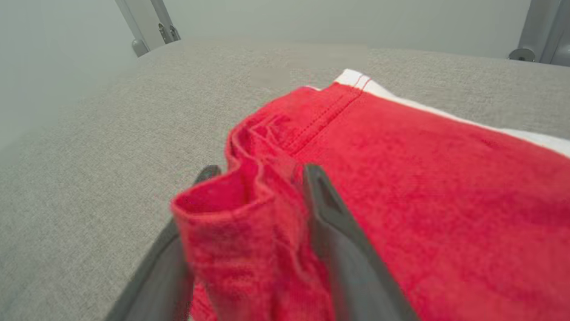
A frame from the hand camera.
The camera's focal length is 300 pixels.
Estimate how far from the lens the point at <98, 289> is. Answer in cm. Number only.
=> 17.4
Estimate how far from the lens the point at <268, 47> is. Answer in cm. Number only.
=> 38.5
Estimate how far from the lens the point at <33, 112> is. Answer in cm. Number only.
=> 74.4
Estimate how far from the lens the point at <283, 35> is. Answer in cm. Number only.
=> 75.6
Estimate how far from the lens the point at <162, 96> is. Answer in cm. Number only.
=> 33.3
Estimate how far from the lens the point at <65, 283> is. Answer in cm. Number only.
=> 18.3
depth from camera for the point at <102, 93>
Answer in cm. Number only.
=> 39.7
